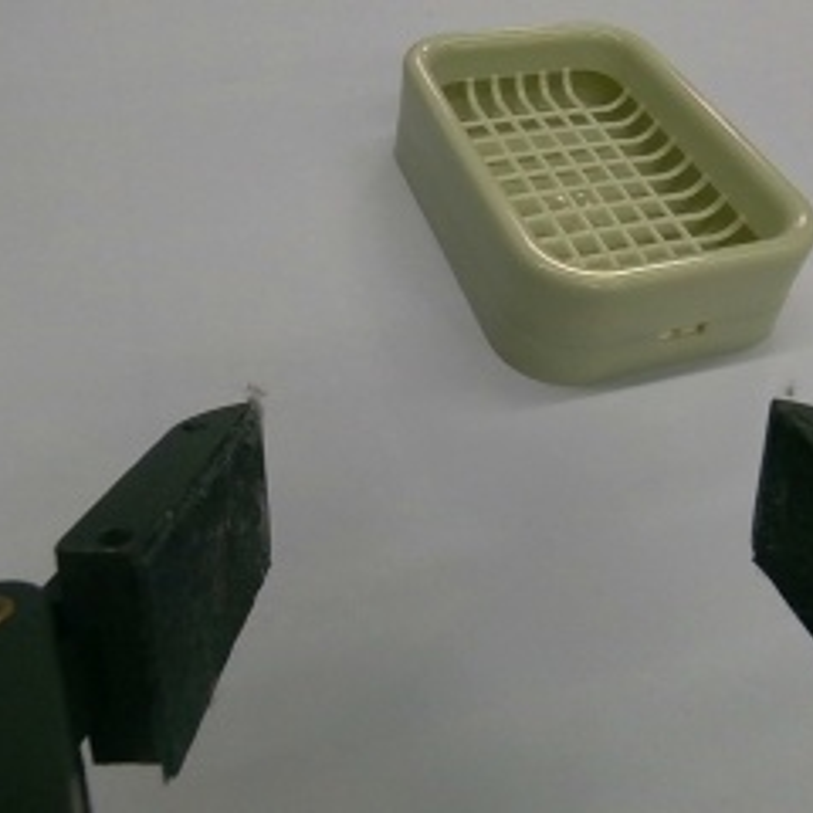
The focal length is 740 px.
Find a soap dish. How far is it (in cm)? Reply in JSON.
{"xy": [624, 228], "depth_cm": 20.1}
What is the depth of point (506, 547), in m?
0.159
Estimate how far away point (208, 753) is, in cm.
13.0
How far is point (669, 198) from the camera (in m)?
0.212
